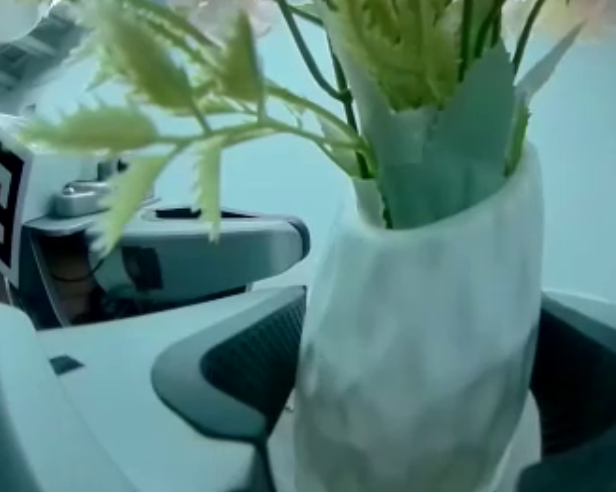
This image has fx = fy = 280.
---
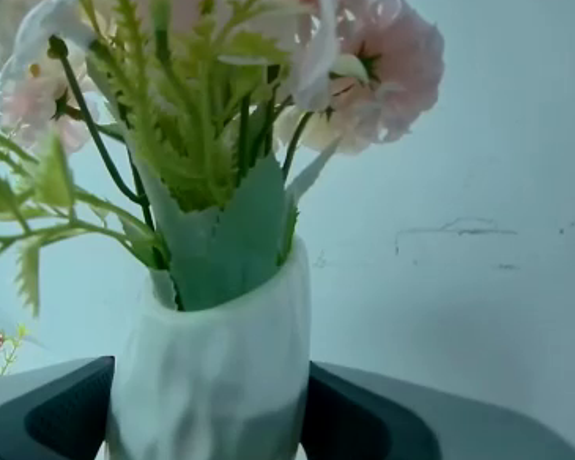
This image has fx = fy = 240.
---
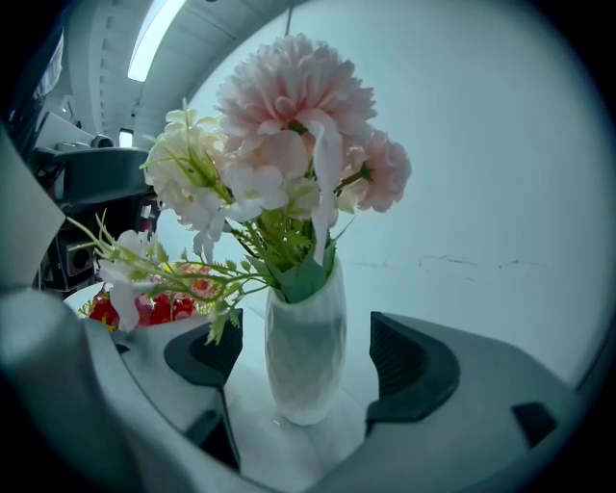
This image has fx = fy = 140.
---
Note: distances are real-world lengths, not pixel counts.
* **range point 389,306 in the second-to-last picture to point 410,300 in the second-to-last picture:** 0.6 inches
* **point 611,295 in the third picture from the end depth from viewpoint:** 30.8 inches
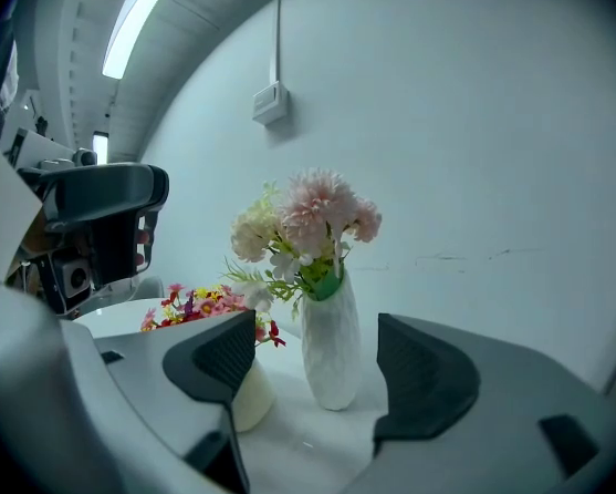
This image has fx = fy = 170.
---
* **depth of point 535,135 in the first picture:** 32.2 inches
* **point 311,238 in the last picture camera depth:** 4.7 inches
